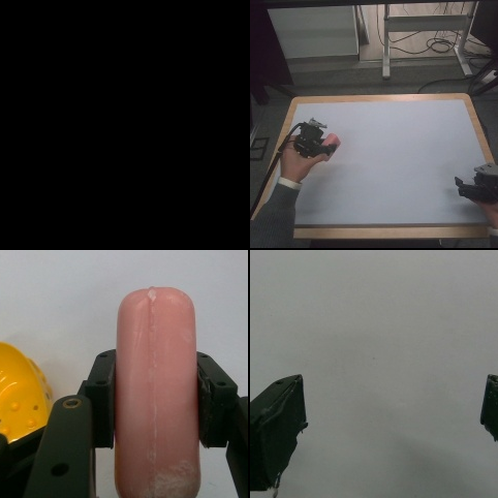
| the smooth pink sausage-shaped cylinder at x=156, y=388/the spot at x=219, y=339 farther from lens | The spot at x=219, y=339. |
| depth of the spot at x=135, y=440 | 7.0 centimeters. |
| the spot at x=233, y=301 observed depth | 25.1 centimeters. |
